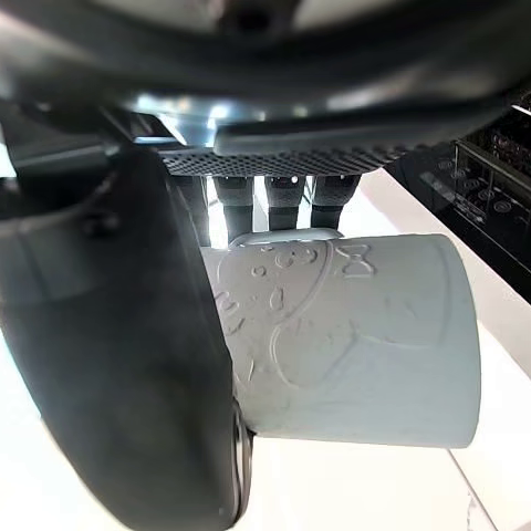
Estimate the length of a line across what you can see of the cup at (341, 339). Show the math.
True size ≈ 6.0 cm
Edge pixels: (341, 236), (341, 441)
Size in pixels = 441 - 236 = 205 px
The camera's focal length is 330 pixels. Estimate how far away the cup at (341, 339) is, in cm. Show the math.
Distance = focal length · true size / size in pixels = 330 · 6.0 / 205 = 9.7 cm
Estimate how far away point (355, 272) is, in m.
0.098
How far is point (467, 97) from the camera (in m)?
0.055
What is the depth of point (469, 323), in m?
0.089
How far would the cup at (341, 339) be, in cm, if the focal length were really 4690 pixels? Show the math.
Distance = focal length · true size / size in pixels = 4690 · 6.0 / 205 = 137.3 cm
